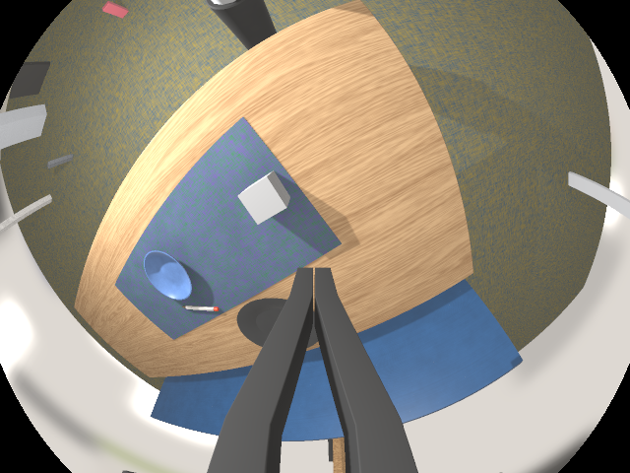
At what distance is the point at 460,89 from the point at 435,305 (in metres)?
1.042

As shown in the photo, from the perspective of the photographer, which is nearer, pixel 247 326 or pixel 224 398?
pixel 247 326

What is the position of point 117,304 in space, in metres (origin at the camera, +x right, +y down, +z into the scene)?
(-0.720, 0.250, 0.501)

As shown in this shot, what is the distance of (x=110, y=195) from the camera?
93.3 centimetres

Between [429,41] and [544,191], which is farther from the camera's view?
[544,191]

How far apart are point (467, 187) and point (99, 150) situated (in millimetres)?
2299

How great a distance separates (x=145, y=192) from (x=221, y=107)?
0.239m

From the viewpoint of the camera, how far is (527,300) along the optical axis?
1.474 meters

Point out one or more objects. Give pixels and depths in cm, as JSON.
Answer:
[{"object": "block", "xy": [265, 197], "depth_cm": 28.9}, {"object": "bowl", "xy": [167, 275], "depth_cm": 41.8}, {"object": "plate", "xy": [263, 319], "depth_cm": 47.4}, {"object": "pencil", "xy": [201, 307], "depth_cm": 45.8}]

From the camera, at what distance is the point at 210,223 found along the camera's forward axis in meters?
0.363

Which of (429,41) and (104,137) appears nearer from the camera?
(429,41)

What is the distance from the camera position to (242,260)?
400mm

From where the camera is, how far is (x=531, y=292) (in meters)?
1.418

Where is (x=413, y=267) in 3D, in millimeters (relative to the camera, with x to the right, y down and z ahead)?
(211, 66, 414)

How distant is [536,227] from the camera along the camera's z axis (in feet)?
3.464

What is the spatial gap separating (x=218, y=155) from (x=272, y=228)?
159mm

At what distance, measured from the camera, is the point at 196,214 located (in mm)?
354

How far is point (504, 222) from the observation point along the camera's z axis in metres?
1.042
